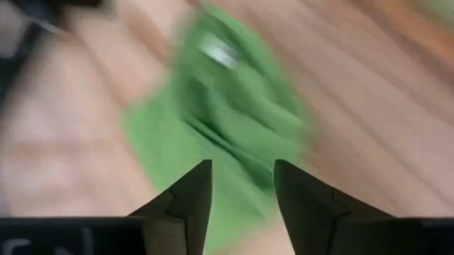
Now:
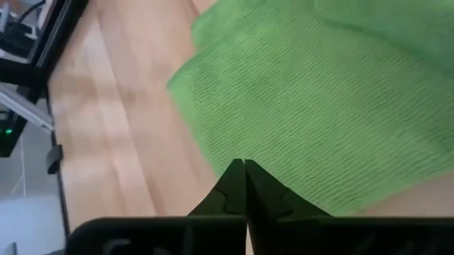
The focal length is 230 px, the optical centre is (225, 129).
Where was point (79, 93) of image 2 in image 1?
[27, 161]
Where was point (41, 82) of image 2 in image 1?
out of view
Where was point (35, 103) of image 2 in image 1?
out of view
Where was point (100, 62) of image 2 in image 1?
[47, 134]
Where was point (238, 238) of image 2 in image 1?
on the gripper
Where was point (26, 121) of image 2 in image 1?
out of view
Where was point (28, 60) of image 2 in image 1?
out of view
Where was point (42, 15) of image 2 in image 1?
out of view
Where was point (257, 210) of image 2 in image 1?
on the gripper
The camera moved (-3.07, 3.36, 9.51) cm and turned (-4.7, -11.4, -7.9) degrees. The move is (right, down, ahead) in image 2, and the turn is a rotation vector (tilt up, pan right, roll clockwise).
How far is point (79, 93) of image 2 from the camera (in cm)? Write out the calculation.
Same point in image 1: (27, 161)
Lens distortion: small
Without the rotation = (27, 161) rotated by (4.7, 11.4, 7.9) degrees = (95, 118)
Parallax in y = 118 - 93 = 25 px
Pixels from centre = 118 - 129 = -11 px
Depth = (focal length * move down - pixels from centre * move ahead) / parallax = (230 * 3.36 - (-11) * 9.51) / 25 = (772.8 - (-104.61)) / 25 = 877.41 / 25 = 35.1 cm
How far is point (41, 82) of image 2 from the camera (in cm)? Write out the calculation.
Same point in image 1: out of view, so can't triangulate
Depth by eye: about 42.8 cm
